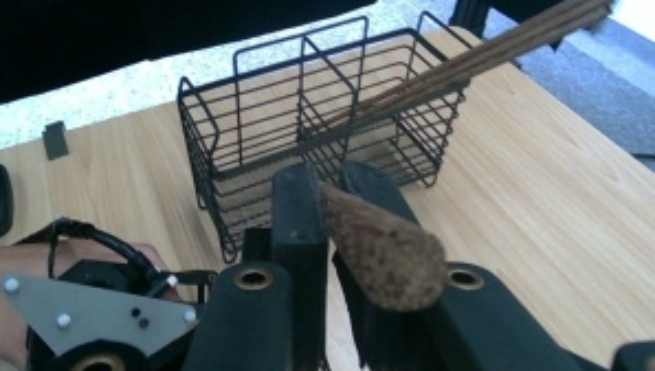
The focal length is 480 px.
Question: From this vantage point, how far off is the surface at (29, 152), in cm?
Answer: Somewhere near 46 cm.

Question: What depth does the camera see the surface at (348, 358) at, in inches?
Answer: Roughly 14 in.

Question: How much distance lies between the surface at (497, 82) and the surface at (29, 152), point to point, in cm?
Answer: Around 52 cm, point to point.

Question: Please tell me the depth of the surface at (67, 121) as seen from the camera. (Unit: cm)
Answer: About 142 cm from the camera.

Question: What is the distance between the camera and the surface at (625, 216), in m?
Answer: About 0.45 m from the camera.

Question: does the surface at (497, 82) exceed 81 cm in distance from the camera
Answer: no

